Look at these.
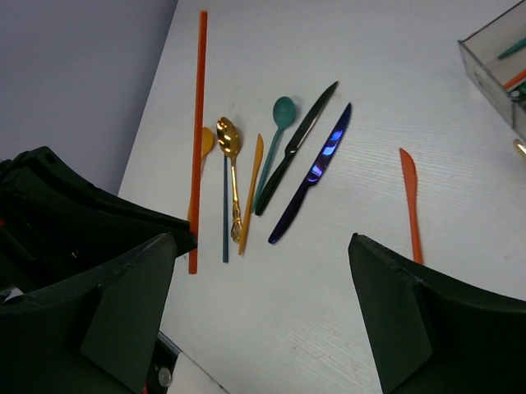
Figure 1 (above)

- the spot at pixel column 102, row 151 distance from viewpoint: 727 mm
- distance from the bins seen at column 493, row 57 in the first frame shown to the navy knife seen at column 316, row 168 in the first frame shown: 220 mm
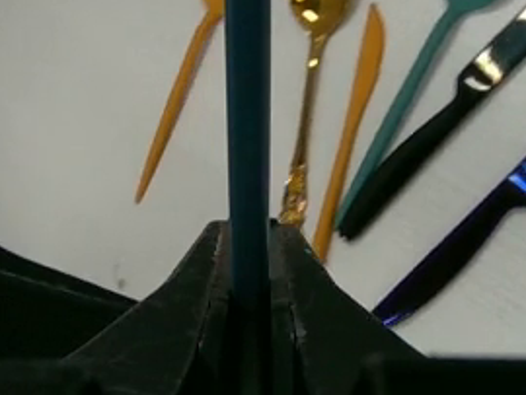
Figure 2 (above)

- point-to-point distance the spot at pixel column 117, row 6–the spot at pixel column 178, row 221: 168 mm
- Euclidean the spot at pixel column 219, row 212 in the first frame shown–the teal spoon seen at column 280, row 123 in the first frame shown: 172 mm
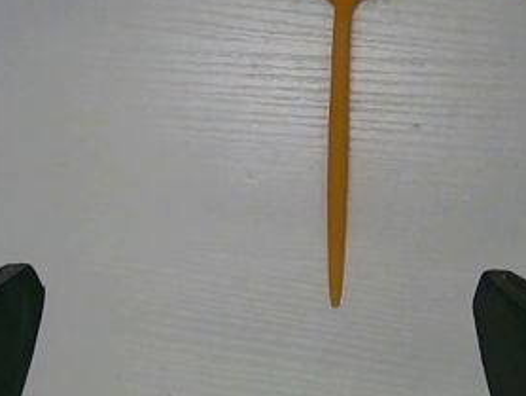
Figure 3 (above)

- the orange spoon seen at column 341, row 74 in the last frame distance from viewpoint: 318 mm
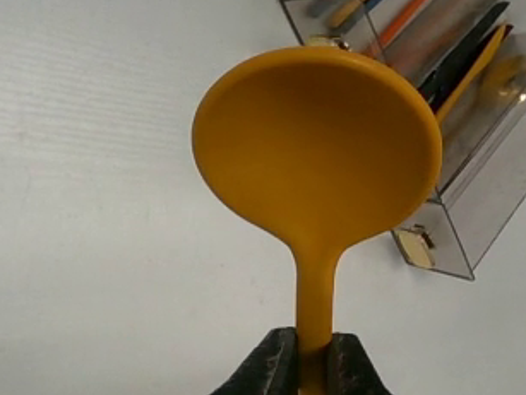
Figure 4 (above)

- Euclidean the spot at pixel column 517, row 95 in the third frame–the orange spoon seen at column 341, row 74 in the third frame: 75 mm
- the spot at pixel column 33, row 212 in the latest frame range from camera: 347 mm
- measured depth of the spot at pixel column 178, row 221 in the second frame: 483 mm
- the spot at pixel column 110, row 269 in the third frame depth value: 328 mm
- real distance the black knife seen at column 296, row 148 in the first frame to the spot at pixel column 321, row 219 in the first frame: 109 mm
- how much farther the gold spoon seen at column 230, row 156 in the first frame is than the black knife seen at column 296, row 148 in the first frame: 71 mm
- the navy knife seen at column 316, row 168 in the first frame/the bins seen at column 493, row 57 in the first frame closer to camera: the bins
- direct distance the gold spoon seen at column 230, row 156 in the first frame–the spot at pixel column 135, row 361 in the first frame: 438 mm
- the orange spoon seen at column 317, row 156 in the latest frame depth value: 127 mm
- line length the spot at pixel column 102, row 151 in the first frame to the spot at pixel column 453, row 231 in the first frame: 696 mm
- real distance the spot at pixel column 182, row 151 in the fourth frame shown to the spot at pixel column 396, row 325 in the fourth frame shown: 249 mm
